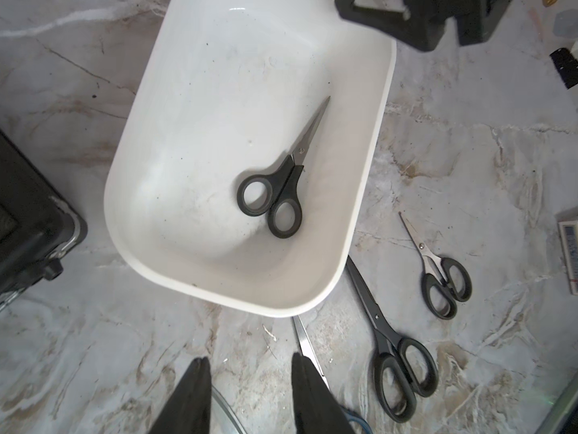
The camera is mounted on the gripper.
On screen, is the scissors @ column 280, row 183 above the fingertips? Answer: yes
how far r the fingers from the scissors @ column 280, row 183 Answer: 16.6cm
